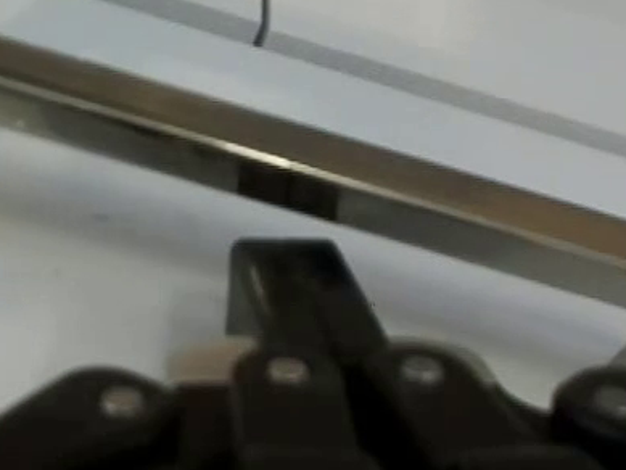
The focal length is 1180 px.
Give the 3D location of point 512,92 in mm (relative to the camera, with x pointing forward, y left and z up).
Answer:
(296, -46, 34)

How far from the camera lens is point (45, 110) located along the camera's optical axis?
0.577ft

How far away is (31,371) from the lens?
0.576ft

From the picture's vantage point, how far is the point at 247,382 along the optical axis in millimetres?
128

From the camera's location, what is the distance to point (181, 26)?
272mm

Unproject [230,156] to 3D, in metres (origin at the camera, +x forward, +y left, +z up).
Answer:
(0.181, 0.013, 0.012)

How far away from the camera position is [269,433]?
0.116m

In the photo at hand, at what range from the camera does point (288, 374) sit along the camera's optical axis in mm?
129

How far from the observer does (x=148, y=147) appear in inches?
7.08

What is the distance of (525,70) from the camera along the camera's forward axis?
30.9 centimetres

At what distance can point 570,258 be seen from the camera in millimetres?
191
